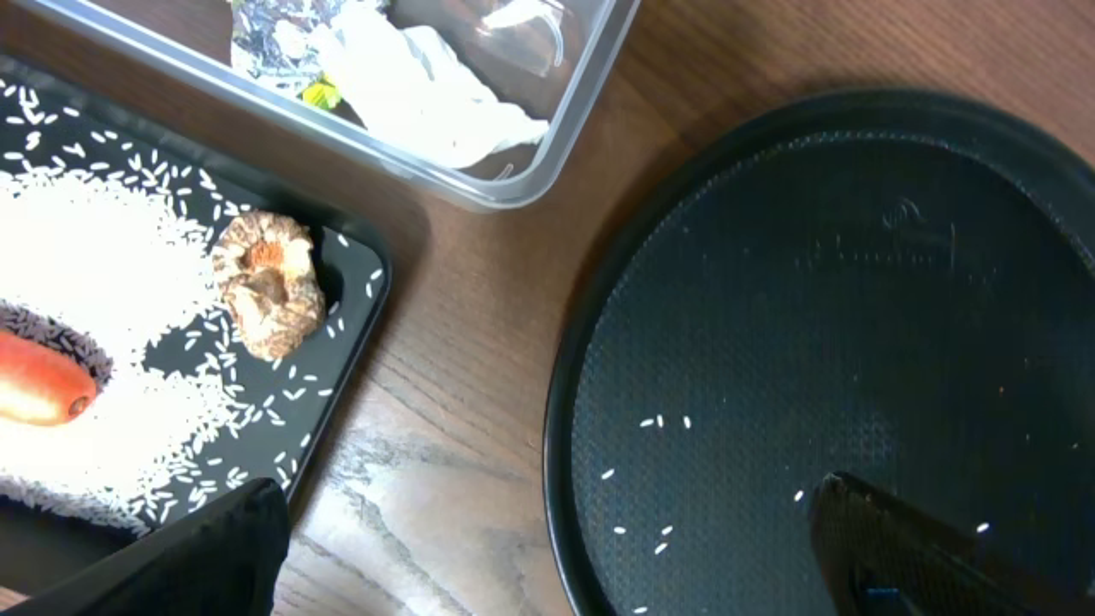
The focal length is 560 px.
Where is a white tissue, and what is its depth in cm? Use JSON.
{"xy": [423, 103], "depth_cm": 24.3}
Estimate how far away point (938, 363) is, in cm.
29.9
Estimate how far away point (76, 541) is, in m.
0.244
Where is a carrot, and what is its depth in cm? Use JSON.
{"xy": [47, 387], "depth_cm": 22.7}
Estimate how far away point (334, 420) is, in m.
0.263
